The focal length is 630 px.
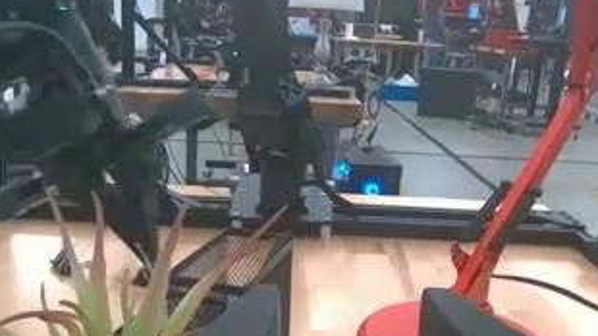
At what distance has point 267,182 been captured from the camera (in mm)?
745

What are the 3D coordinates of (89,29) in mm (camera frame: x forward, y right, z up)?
(466, -152, 99)

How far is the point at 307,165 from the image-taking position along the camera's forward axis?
74.7cm

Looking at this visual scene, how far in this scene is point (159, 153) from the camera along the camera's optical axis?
0.458 m

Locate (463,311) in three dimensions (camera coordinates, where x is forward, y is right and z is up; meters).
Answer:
(0.095, 0.025, -0.022)

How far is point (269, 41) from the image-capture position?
677 millimetres

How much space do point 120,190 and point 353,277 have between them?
11.19 inches

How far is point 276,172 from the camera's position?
739 mm

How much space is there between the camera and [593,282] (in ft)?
2.176

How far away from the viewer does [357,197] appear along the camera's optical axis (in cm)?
90.2

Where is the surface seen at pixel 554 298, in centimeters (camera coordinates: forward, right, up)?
(61.7, 25.4, -13.0)

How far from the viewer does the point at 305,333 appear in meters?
0.519

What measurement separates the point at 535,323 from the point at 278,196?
12.58 inches

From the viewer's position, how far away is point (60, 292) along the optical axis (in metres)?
0.563

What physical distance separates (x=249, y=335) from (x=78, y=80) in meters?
0.362

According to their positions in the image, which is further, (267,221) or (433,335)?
(267,221)

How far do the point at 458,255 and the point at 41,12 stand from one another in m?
0.343

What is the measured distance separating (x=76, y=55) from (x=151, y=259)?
15.3cm

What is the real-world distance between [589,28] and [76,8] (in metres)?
0.390
